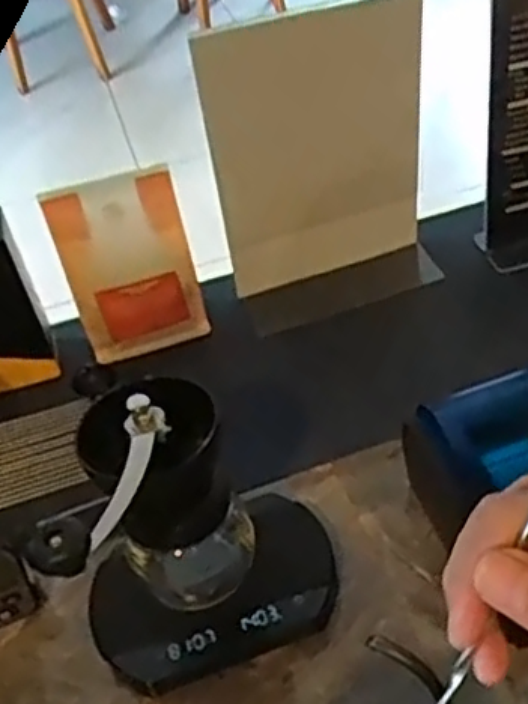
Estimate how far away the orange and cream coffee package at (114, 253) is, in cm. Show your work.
Endpoints: (101, 178), (147, 354)
Real span ≈ 17.1 cm
Apparent span = √((147 − 101)² + (354 − 178)²) = 182 px
Focal length ≈ 870 px
Depth = focal length × real span ÷ apparent span = 870 × 17.1 ÷ 182 = 81.7 cm
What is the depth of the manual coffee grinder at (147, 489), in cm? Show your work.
Endpoints: (173, 377), (174, 610)
Real span ≈ 14.9 cm
Apparent span = √((174 − 173)² + (610 − 377)²) = 233 px
Depth = focal length × real span ÷ apparent span = 870 × 14.9 ÷ 233 = 55.6 cm
